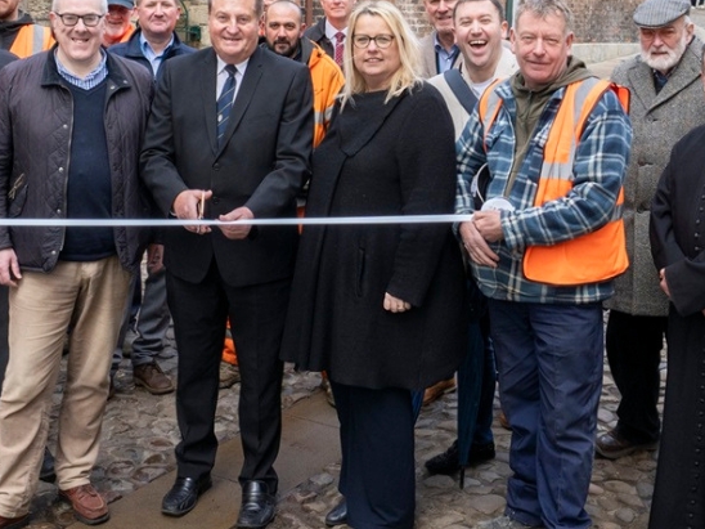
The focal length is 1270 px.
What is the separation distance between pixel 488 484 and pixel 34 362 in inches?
76.2

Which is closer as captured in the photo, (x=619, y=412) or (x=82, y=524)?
(x=82, y=524)

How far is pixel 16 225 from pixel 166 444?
1520 mm

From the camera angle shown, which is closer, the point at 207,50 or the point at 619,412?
the point at 207,50

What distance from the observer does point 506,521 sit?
473cm

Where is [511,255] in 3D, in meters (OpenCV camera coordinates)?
(0.53, -0.03, 4.36)

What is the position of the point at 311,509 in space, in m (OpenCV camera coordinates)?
(-0.17, 0.96, 5.02)

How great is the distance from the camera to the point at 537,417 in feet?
15.3

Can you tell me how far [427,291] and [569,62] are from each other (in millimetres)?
927

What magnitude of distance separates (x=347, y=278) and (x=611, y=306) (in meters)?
1.19

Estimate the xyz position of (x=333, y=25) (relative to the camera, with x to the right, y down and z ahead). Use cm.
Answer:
(-12, -141, 743)

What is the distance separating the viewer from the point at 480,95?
497cm

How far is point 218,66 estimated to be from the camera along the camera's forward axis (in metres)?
4.72

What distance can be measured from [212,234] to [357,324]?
2.19 ft

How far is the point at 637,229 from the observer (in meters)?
5.12

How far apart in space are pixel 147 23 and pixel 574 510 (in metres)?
3.68

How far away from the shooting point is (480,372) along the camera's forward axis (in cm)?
527

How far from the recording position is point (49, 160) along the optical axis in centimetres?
462

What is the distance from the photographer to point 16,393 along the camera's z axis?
4689 millimetres

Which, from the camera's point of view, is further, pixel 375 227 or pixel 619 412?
pixel 619 412

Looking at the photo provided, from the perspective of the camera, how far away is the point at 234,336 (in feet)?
16.1
